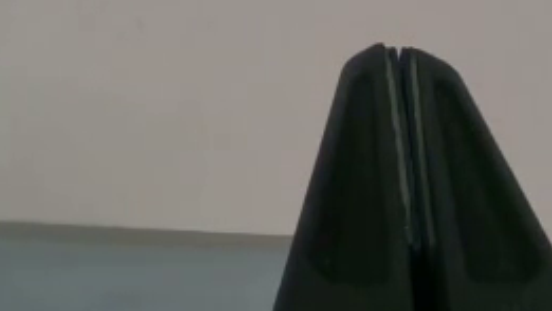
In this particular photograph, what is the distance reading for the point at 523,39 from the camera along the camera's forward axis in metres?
0.342

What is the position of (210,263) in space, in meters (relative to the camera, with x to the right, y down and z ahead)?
(-0.030, 0.051, 0.345)

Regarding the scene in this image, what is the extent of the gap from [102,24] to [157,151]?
89 millimetres

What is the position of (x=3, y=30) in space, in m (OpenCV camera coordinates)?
(-0.147, -0.069, 0.389)

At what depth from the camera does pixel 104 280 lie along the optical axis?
14.72 inches

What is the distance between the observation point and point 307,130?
0.332 metres

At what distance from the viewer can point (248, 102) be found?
346 millimetres

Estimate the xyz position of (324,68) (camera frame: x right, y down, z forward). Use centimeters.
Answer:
(2.5, -4.4, 34.8)

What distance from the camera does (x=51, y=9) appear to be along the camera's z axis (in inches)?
15.43

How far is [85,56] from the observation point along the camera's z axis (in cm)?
37.4

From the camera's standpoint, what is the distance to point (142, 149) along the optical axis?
0.343 m

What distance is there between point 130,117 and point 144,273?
8.1 centimetres

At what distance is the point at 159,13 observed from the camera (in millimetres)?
380

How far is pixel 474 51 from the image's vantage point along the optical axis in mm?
341
